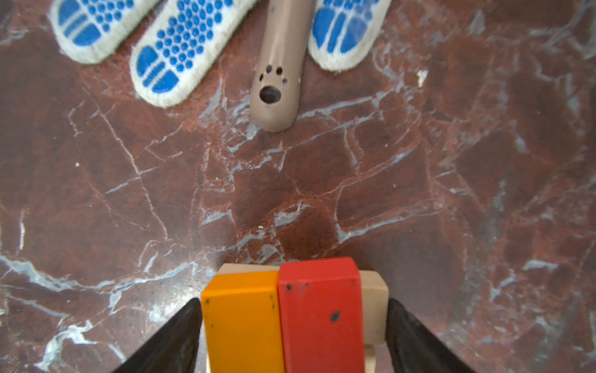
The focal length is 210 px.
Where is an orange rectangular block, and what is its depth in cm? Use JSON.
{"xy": [239, 298], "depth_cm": 7.7}
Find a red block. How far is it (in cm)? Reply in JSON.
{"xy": [319, 285], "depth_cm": 7.6}
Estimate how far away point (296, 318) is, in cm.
7.7
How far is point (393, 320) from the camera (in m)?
0.08
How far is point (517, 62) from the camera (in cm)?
9.0
